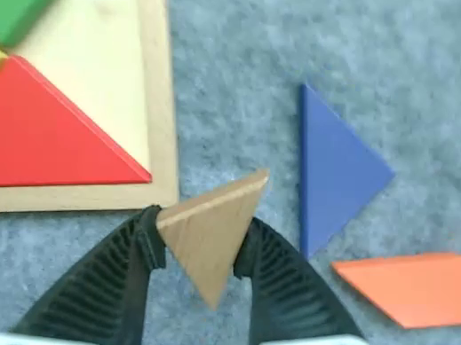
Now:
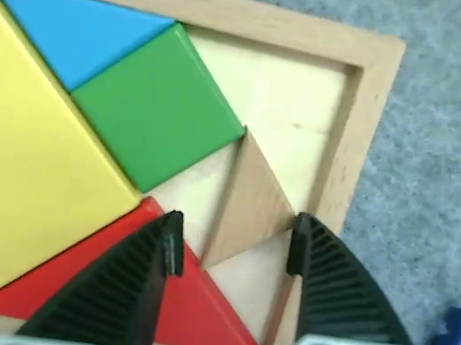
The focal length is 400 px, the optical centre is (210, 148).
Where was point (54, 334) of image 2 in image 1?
on the gripper
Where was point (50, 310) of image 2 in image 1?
on the gripper
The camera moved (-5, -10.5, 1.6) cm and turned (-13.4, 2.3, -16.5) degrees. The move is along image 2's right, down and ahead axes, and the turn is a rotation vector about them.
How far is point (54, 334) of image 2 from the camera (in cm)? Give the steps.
Same point in image 1: it moves with the camera, so can't triangulate
Depth ≈ 8.1 cm
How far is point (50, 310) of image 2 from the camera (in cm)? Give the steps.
Same point in image 1: it moves with the camera, so can't triangulate
Depth ≈ 8.7 cm
